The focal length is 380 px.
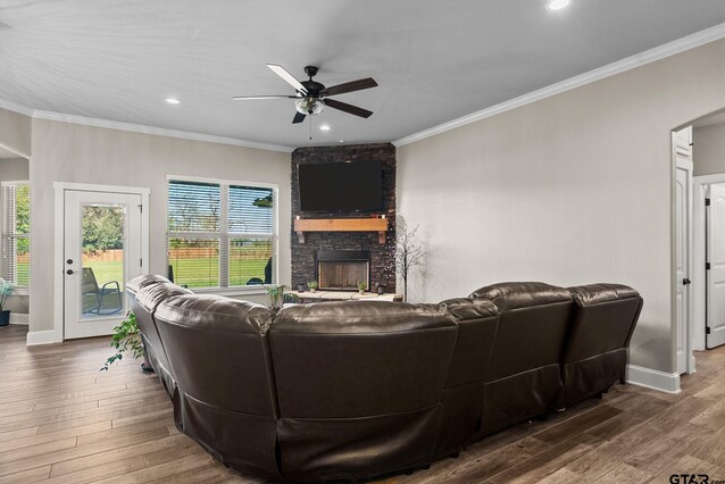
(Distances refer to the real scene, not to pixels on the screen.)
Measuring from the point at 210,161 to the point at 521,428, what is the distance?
5.64m

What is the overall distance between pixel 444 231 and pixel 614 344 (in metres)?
2.86

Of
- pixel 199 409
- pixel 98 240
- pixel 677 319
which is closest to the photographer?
pixel 199 409

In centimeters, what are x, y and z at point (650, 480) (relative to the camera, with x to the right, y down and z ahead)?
(155, 128, 203)

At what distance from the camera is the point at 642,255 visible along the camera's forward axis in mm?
3432

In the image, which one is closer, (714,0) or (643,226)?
(714,0)

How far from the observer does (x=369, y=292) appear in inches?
254

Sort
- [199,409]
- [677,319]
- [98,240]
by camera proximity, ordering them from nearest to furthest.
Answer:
1. [199,409]
2. [677,319]
3. [98,240]

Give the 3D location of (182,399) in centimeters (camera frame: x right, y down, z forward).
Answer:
(-111, 97, 234)

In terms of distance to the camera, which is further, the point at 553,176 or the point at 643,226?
the point at 553,176

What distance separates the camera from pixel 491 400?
2.31 metres

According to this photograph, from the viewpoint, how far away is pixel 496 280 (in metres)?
4.81

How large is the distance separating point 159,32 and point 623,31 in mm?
3779

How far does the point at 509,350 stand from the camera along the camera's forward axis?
2.31 m

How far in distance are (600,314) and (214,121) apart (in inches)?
201

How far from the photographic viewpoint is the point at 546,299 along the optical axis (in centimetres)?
242

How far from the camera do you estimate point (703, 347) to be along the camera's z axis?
4605 mm

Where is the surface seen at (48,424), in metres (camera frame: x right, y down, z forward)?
(-2.23, 1.30, 2.68)

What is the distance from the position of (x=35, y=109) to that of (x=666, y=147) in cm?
710

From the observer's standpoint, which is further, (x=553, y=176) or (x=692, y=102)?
(x=553, y=176)

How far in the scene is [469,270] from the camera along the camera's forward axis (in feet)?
17.0

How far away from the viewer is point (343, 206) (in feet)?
21.3

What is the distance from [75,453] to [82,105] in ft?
13.9
